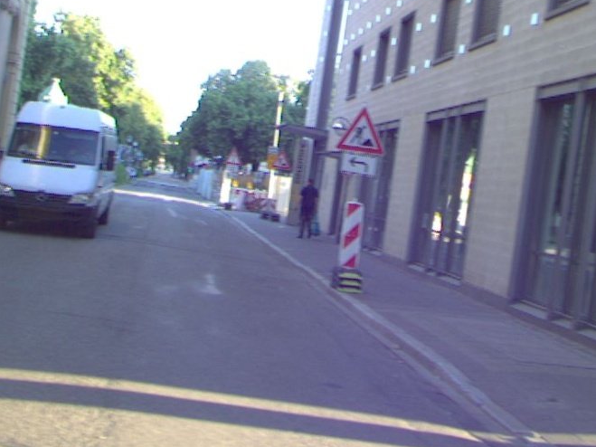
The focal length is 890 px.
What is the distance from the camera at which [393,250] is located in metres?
20.9

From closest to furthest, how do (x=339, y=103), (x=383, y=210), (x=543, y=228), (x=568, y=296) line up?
(x=568, y=296) → (x=543, y=228) → (x=383, y=210) → (x=339, y=103)

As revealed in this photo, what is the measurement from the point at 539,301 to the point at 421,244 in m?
6.42

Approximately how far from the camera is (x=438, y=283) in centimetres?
1735

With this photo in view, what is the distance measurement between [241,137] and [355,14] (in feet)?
154

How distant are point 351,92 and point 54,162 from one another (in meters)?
14.1

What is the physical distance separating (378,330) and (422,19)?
1148 cm

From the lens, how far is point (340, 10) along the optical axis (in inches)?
1339

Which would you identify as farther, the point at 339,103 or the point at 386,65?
the point at 339,103

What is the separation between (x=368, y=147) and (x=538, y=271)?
10.9 ft

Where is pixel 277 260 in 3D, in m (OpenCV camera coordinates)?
(-0.46, 0.79, 20.41)

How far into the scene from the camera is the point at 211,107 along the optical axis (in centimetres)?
7879

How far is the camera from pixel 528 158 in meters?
13.9

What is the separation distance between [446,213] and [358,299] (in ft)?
14.7

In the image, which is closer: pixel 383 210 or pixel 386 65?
pixel 383 210

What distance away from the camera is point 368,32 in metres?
27.1

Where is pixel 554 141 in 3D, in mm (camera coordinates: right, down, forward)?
(3987, -1230, 13685)

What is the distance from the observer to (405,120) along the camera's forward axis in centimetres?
2146

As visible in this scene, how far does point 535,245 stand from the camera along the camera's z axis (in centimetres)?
1367

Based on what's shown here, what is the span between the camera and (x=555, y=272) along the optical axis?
13.9 meters

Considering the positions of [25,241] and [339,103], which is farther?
[339,103]

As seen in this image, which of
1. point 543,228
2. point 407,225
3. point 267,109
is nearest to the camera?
point 543,228

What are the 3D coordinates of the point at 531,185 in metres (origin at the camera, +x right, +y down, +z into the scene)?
(3.62, -0.56, 13.71)
